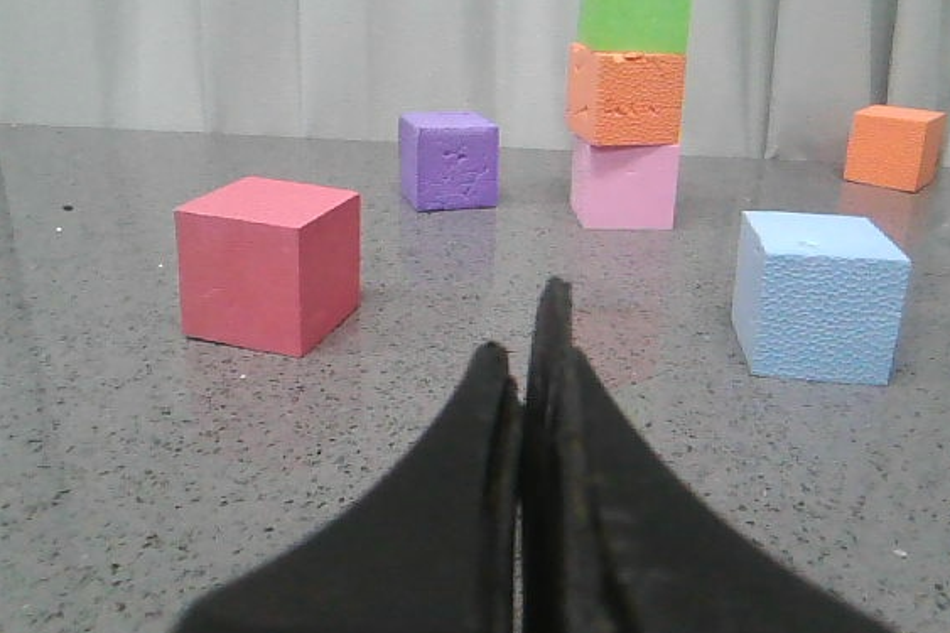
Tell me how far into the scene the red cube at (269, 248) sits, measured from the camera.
Roughly 35.4 cm from the viewpoint.
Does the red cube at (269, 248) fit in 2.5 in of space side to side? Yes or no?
No
